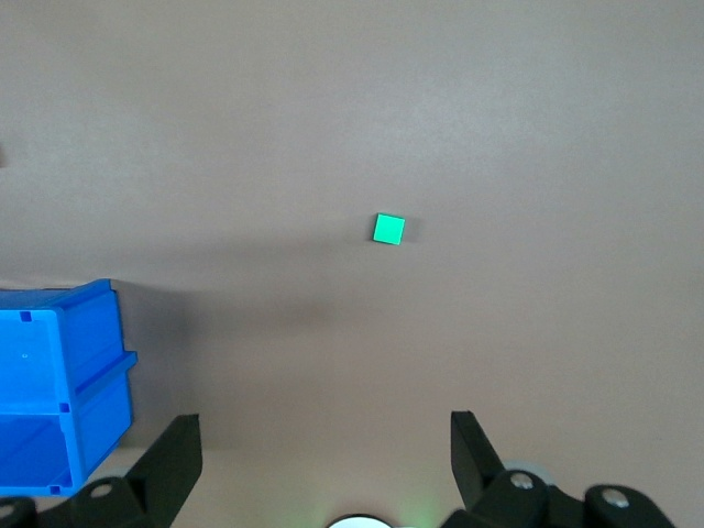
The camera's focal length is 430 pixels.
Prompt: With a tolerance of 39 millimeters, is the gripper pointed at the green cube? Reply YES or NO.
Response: NO

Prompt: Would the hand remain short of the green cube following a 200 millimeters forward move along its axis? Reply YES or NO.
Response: YES

